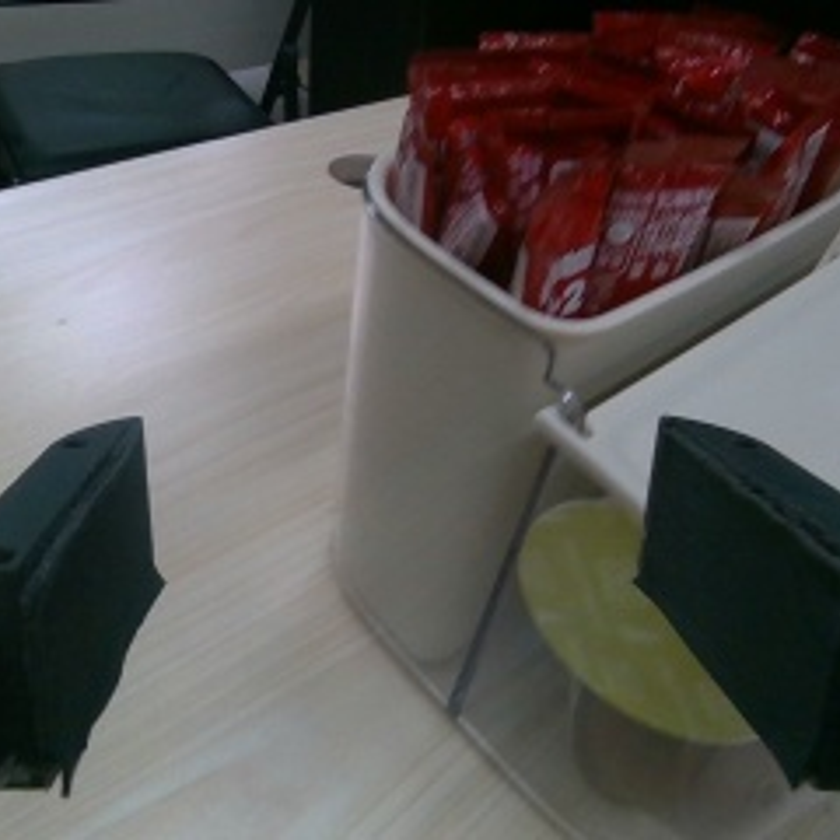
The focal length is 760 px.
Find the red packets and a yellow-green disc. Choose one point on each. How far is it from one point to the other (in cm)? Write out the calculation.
Red packets: pixel (631, 159), depth ≈ 14.1 cm
Yellow-green disc: pixel (593, 621), depth ≈ 15.4 cm
Gap across the image ≈ 8.9 cm
Depth gap = 15.4 - 14.1 = 1.3 cm
Distance = sqrt(gap across the image^2 + depth gap^2) = sqrt(8.9^2 + 1.3^2) = 9.0 cm
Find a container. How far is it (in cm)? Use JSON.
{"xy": [435, 456], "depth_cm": 17.4}
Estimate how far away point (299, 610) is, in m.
0.244
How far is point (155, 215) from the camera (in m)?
0.415
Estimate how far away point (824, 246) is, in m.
0.190
